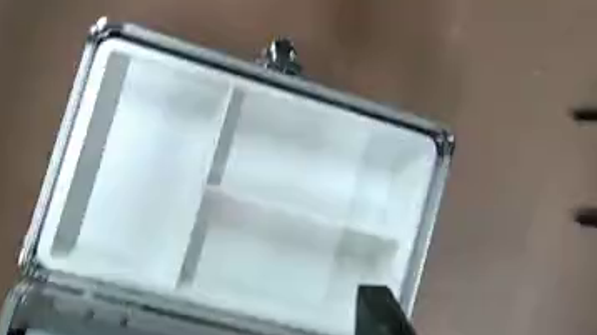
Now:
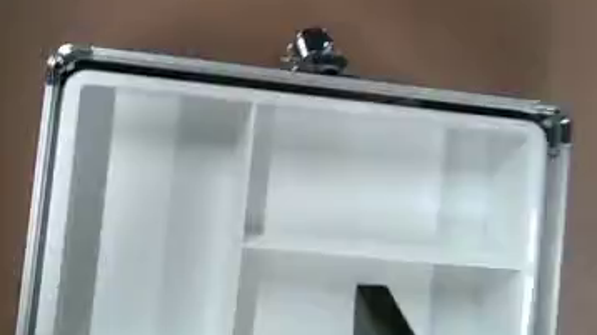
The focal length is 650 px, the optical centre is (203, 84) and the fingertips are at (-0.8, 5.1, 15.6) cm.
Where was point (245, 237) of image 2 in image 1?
[207, 185]
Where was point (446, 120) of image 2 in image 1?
[369, 125]
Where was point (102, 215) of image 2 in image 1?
[105, 147]
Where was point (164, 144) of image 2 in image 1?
[159, 103]
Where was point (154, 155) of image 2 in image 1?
[150, 111]
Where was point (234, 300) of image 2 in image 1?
[190, 229]
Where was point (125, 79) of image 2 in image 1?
[143, 51]
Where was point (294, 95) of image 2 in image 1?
[261, 86]
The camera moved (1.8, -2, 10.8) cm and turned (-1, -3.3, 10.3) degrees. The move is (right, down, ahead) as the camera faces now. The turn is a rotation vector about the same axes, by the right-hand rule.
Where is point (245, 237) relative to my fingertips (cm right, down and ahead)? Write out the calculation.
In image 1: (207, 185)
Lens distortion: small
With the camera's turn undone = (207, 185) rotated by (1, 3.3, -10.3) degrees = (261, 168)
Shift in y = 168 − 237 = -69 px
Pixels from centre = 168 − 84 = 84 px
Depth = (focal length × move down − pixels from centre × move ahead) / shift = (650 × (-2) − 84 × 10.8) / (-69) = (-1300 − 907.2) / (-69) = -2207.2 / (-69) = 32.0 cm
Right of the camera = (x − centre x) × depth / focal length = (245 − 203) × 32.0 / 650 = 2.1 cm
Down from the camera = (y − centre y) × depth / focal length = (237 − 84) × 32.0 / 650 = 7.5 cm
From the fingertips = (right, down, depth) − fingertips = (2.1, 7.5, 32.0) − (-0.8, 5.1, 15.6) = (2.9, 2.4, 16.4) cm
Is that point where the fingertips would close? no
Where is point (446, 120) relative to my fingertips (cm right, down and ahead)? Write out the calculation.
In image 1: (369, 125)
Lens distortion: small
With the camera's turn undone = (369, 125) rotated by (1, 3.3, -10.3) degrees = (413, 80)
Shift in y = 80 − 120 = -40 px
Pixels from centre = 80 − 84 = -4 px
Depth = (focal length × move down − pixels from centre × move ahead) / shift = (650 × (-2) − (-4) × 10.8) / (-40) = (-1300 − (-43.2)) / (-40) = -1256.8 / (-40) = 31.4 cm
Right of the camera = (x − centre x) × depth / focal length = (446 − 203) × 31.4 / 650 = 11.7 cm
Down from the camera = (y − centre y) × depth / focal length = (120 − 84) × 31.4 / 650 = 1.7 cm
From the fingertips = (right, down, depth) − fingertips = (11.7, 1.7, 31.4) − (-0.8, 5.1, 15.6) = (12.5, -3.4, 15.8) cm
Is that point where the fingertips would close? no
